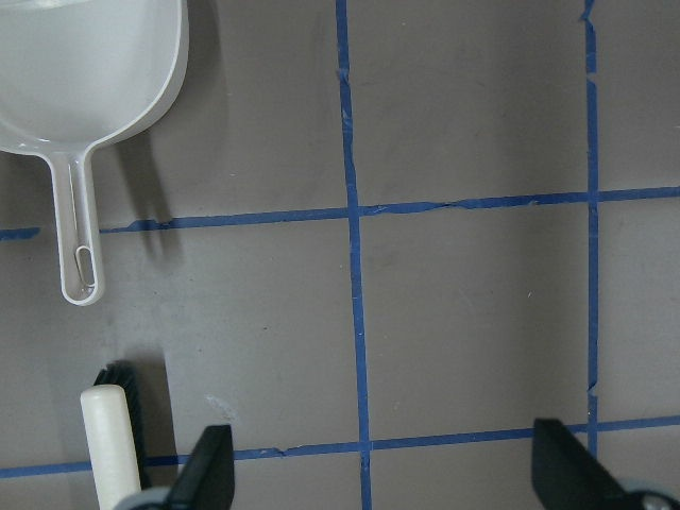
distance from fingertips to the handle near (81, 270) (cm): 32.9
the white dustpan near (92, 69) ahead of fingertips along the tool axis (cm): 31.7
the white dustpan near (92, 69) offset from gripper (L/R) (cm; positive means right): -24.3
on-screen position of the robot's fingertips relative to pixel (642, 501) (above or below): above
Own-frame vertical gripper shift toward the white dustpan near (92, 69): up
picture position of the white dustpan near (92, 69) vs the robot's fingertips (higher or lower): higher
